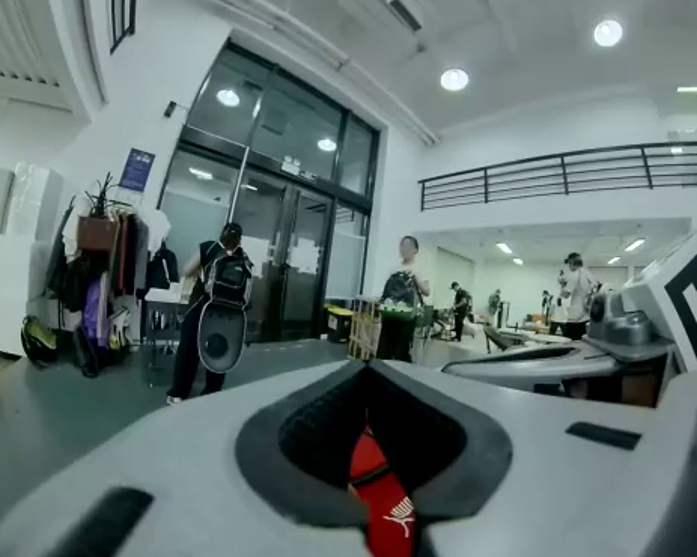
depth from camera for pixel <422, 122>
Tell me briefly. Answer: From the viewpoint of this photo, pixel <422, 122> is 14.4 ft away.
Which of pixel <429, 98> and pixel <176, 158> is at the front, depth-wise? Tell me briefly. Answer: Checking pixel <429, 98> against pixel <176, 158>, the one with less depth is pixel <176, 158>.
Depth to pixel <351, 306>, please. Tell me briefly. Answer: In camera coordinates, pixel <351, 306> has a depth of 14.2 ft.
